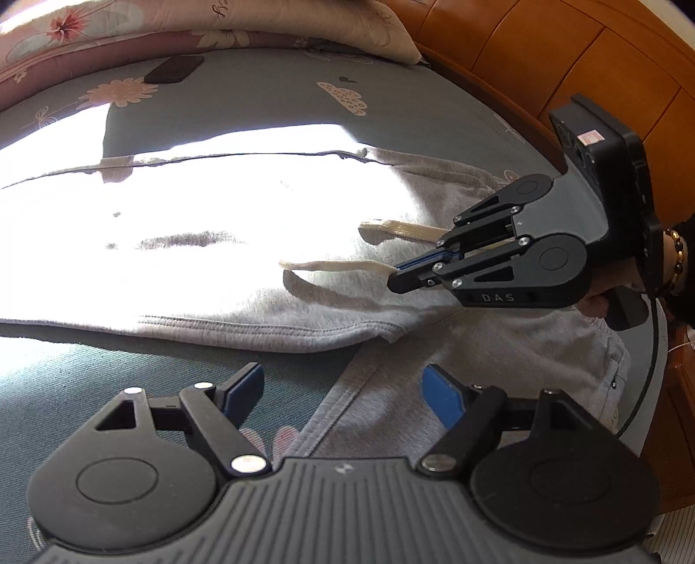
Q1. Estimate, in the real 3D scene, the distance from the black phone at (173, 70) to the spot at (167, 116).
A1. 20 centimetres

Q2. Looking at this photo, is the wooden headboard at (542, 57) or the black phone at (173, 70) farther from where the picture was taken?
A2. the wooden headboard

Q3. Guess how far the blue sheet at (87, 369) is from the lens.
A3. 17 centimetres

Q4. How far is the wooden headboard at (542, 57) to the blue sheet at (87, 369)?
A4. 105 centimetres

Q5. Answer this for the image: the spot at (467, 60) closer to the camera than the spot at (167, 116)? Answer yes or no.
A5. no

